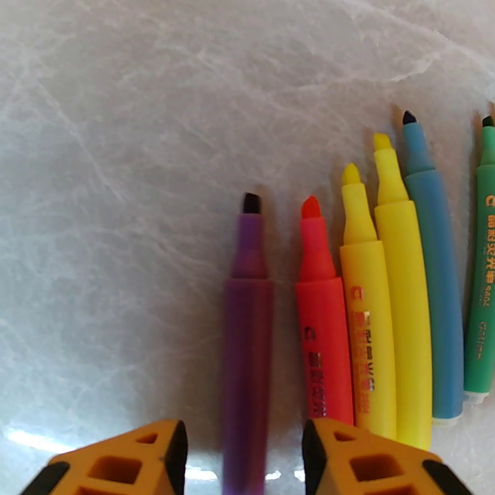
Is my hand over to the left of the blue pen at (423,180)?
Yes.

In the picture, would the purple pen at (248,316) be moved right or left to get to the yellow pen at (395,213)?
Right.

Based on this camera view, which vertical direction (down or up) decreases the gripper's distance from the purple pen at (248,316)?
Up.

To reach the red pen at (318,289), which way would the blue pen at (423,180) need to slide across the image, right or left?
Left.

